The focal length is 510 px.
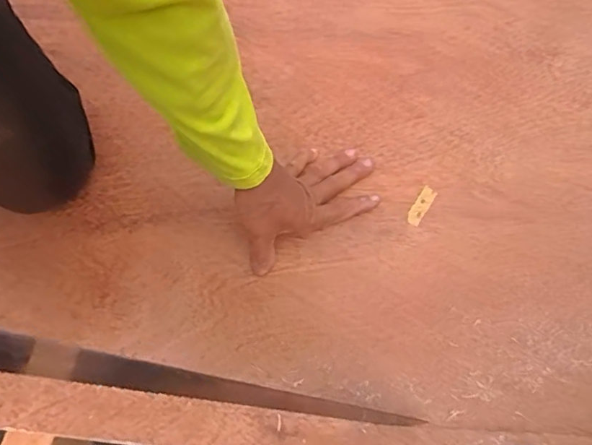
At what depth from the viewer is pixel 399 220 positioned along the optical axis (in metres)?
0.531

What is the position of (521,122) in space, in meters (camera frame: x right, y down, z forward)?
(0.264, -0.117, 0.575)

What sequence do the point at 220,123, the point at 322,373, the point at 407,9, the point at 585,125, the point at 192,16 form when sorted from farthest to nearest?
the point at 407,9 → the point at 585,125 → the point at 322,373 → the point at 220,123 → the point at 192,16

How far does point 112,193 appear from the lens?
0.602 meters

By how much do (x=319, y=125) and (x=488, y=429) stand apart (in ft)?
1.235

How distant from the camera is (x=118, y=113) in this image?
26.02 inches

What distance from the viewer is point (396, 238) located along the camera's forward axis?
522 mm

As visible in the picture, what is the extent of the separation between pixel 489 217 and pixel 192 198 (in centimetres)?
32.6

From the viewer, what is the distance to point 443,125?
588 mm

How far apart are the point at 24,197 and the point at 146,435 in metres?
0.269

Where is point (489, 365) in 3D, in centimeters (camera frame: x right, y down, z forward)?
(17.4, 12.9, 44.4)

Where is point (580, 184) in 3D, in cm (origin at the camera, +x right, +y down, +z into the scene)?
(30.9, -4.1, 53.0)

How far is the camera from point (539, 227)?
506 millimetres

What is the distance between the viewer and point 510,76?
0.614 metres

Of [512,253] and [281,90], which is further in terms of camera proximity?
[281,90]

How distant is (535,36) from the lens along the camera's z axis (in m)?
0.641

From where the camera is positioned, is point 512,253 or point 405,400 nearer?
point 405,400

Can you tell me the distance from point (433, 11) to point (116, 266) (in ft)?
1.712

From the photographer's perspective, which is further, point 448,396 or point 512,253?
point 512,253

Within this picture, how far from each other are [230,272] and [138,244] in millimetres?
110

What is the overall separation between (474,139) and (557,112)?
0.110 metres

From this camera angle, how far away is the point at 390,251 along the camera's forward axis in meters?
0.515

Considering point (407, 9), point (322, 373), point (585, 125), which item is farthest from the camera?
point (407, 9)
